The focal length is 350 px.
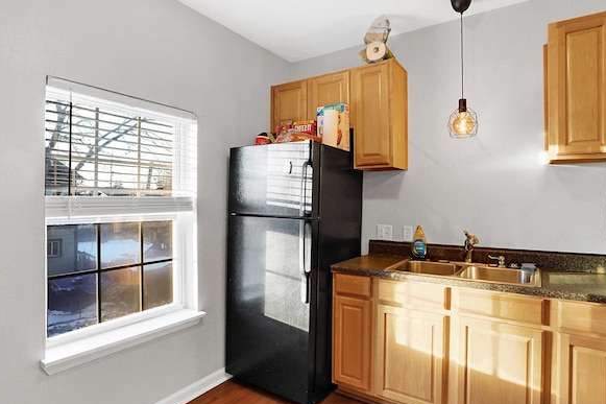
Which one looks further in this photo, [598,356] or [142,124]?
[142,124]

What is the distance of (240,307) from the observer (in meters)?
2.52

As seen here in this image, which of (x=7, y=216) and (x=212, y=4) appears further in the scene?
(x=212, y=4)

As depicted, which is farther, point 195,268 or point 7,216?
point 195,268

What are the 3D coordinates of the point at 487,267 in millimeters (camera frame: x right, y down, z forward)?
(1191, 424, 2262)

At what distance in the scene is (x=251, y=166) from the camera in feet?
8.02

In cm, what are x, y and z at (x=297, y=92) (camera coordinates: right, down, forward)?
(-4, -89, 290)

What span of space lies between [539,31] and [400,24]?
2.95 feet

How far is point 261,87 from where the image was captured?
2.97 metres

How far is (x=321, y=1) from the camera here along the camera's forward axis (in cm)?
232

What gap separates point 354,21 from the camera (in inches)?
101

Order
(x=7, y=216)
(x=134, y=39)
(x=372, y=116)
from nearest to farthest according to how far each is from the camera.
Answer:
1. (x=7, y=216)
2. (x=134, y=39)
3. (x=372, y=116)

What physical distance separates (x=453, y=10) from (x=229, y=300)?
2551mm

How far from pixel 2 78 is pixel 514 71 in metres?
2.82

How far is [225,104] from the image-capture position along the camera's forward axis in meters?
2.63

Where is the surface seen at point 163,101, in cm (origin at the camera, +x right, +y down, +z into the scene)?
(-86, -62, 221)

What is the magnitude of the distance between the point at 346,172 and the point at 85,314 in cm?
185

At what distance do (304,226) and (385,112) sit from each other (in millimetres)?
994

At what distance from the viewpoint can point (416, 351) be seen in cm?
205

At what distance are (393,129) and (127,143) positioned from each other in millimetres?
1705

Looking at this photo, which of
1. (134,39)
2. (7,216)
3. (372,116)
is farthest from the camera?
(372,116)

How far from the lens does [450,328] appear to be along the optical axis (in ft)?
6.43

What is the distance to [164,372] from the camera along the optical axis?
86.9 inches
